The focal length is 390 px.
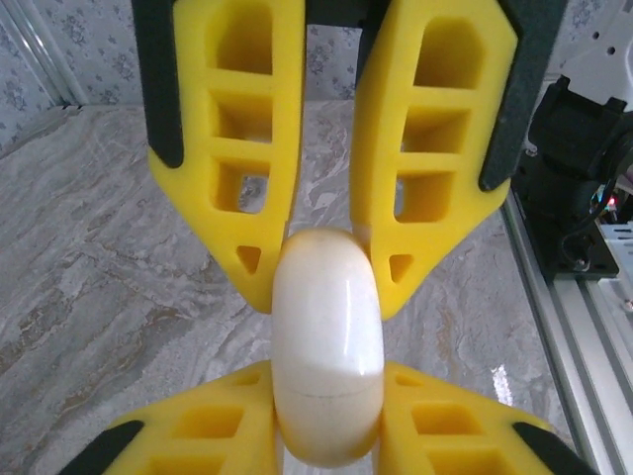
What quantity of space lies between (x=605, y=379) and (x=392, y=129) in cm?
36.0

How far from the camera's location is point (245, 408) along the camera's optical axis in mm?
66

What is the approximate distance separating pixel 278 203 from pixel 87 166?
592 mm

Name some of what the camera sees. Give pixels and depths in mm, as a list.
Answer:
- cream-white oval charging case (327,346): 62 mm

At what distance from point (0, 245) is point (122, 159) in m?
0.18

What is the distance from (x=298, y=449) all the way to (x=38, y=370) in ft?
1.29

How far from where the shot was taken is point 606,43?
0.30 m

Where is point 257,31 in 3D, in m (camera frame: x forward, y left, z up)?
(0.066, 0.011, 0.036)

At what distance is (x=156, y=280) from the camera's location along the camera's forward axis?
41.1 centimetres

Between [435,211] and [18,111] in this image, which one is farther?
[18,111]

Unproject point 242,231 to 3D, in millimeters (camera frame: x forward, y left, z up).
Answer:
(72, 15, 1)

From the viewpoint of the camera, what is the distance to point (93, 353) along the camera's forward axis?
0.36 meters

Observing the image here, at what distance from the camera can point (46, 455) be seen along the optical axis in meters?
0.30

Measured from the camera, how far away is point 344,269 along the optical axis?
69 millimetres

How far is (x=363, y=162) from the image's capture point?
7.7cm

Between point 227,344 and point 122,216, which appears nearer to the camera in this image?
point 227,344

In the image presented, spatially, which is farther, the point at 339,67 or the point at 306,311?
the point at 339,67

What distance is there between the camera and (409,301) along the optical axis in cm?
37.6
